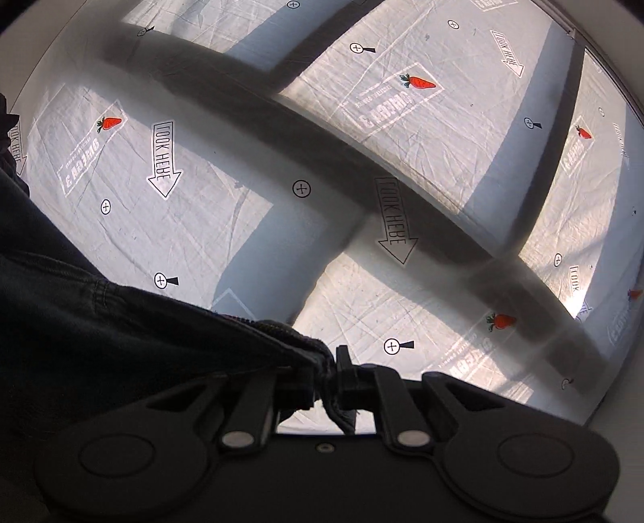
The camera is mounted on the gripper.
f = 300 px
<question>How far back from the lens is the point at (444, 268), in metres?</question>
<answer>0.469</answer>
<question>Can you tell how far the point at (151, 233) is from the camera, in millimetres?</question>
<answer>454</answer>
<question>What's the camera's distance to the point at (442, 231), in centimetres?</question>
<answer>46.6</answer>
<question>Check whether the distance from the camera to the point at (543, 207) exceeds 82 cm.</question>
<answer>Nope.</answer>
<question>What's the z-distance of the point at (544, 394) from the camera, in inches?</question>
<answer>19.5</answer>
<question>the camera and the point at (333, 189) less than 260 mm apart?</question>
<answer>Nope.</answer>
